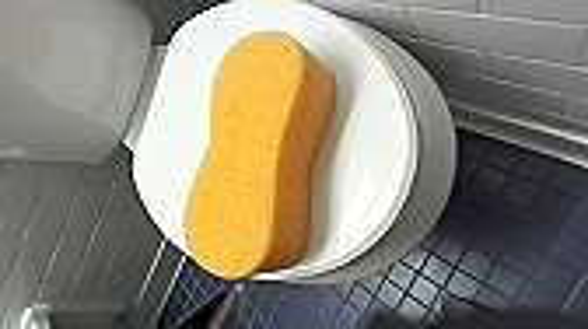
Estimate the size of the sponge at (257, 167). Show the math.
Actual size ≈ 22.3 cm
Edge pixels: (236, 276), (284, 32)
Size in the image = √((284 - 236)² + (276 - 32)²) = 249 px
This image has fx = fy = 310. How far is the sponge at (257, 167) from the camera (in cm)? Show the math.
Distance from the camera = focal length · actual size / size in the image = 310 · 22.3 / 249 = 27.8 cm
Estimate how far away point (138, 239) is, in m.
1.000
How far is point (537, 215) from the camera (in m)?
0.548
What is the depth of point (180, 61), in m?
0.504
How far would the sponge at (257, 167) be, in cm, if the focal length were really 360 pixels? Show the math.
Distance from the camera = focal length · actual size / size in the image = 360 · 22.3 / 249 = 32.2 cm
